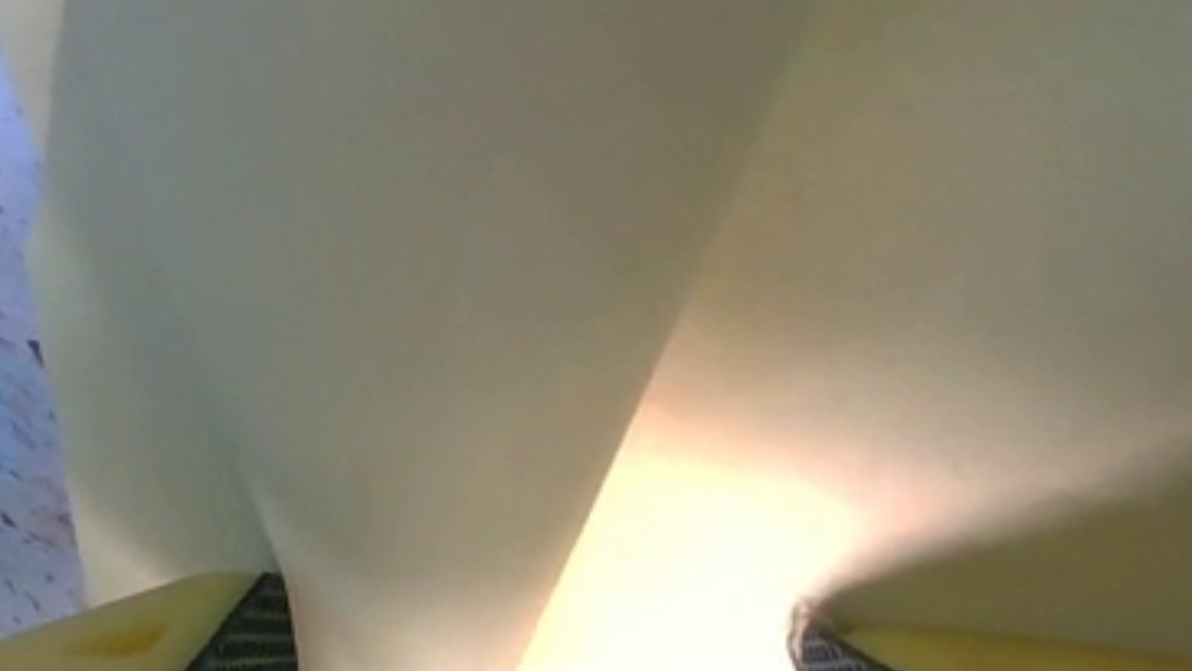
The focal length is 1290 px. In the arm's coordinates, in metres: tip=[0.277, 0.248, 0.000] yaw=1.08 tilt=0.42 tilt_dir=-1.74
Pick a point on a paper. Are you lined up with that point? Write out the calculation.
Paper: pixel (597, 18)
Where the gripper would land: (609, 590)
Offset right in the image ≈ -0.001 m
Offset up in the image ≈ 0.048 m
Image right, in the arm's axes = (cos(yaw), sin(yaw)) = (cos(1.08), sin(1.08)) = (0.471, 0.882)
Image up, in the arm's axes = (-sin(yaw), cos(yaw)) = (-0.882, 0.471)
Move = offset right × image right + offset up × image up = -0.001 × (0.471, 0.882) + 0.048 × (-0.882, 0.471) = (-0.043, 0.022) m
New position = tip + move = (0.277, 0.248) + (-0.043, 0.022) = (0.234, 0.270) m
Length of the move = √((-0.043)² + 0.022²) = 0.048 m
Lined up (within 0.02 m)? 0.048 ≥ 0.02, so no
